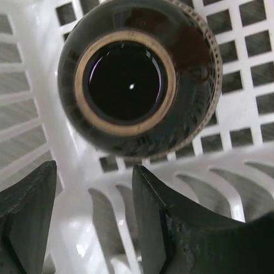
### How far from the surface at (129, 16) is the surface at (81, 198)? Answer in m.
0.131m.

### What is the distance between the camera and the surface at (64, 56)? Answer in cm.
14.4cm.

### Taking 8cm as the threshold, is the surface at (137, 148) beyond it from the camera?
Yep.

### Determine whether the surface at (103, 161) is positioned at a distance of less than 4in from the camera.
Nope.

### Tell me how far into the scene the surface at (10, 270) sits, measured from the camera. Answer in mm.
69mm.

